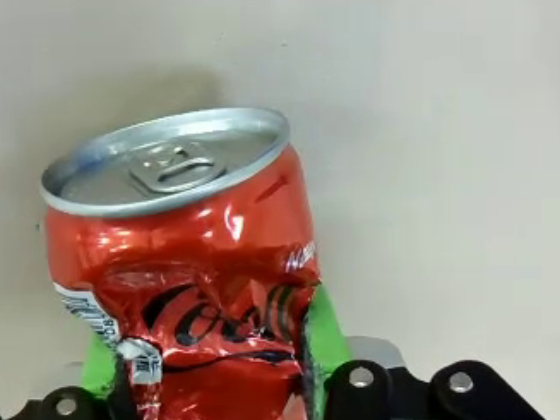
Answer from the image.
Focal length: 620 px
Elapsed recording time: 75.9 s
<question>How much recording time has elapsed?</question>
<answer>75.9 s</answer>
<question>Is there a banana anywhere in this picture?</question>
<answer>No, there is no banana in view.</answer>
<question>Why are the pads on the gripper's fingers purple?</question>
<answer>The pads on the gripper's fingers are actually bright green, not purple.</answer>
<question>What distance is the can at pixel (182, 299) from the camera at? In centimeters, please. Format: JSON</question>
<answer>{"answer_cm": 11.5}</answer>
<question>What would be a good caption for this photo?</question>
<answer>Crushed soda can held in a gripper</answer>
